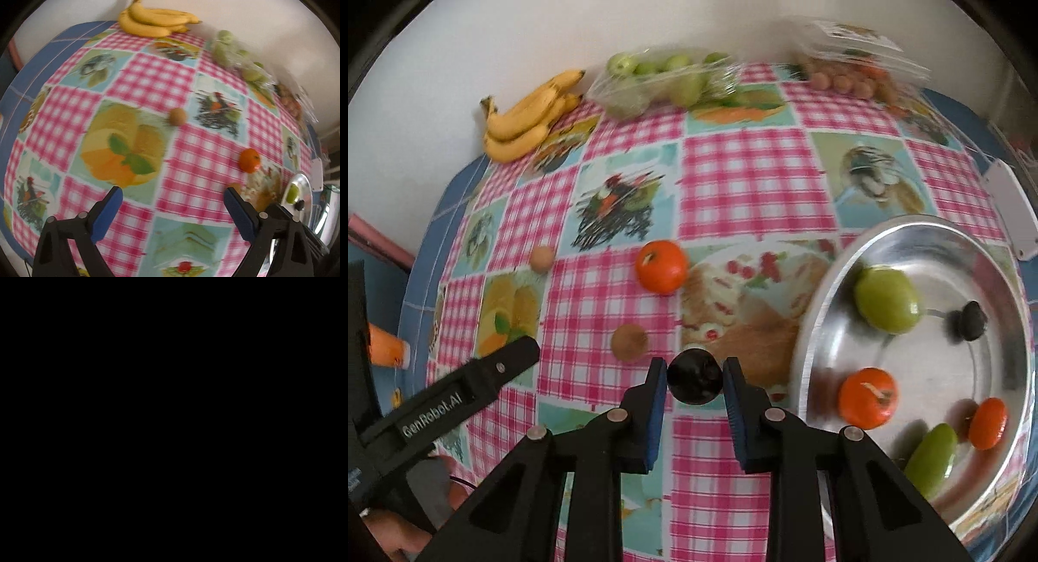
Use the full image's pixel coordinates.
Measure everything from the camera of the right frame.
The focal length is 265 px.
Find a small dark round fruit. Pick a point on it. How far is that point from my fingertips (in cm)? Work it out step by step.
Where the fingertips would meet: at (693, 370), depth ≈ 12.9 cm
Small dark round fruit: at (694, 383), depth ≈ 11.4 cm
Forward = object depth − fingertip depth = 11.4 − 12.9 = -1.5 cm
Right of the fingertips ≈ 0.0 cm
Down from the fingertips ≈ 0.2 cm
Distance = √(forward² + right² + down²) = √((-1.5)² + 0.0² + 0.2²) = 1.5 cm
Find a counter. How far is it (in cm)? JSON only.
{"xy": [736, 182], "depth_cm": 21.0}
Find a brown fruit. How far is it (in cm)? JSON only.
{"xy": [629, 341], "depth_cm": 16.6}
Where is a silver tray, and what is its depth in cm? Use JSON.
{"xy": [805, 341], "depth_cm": 12.9}
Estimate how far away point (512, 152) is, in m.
0.32
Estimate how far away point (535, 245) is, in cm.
24.6
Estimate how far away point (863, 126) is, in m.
0.20
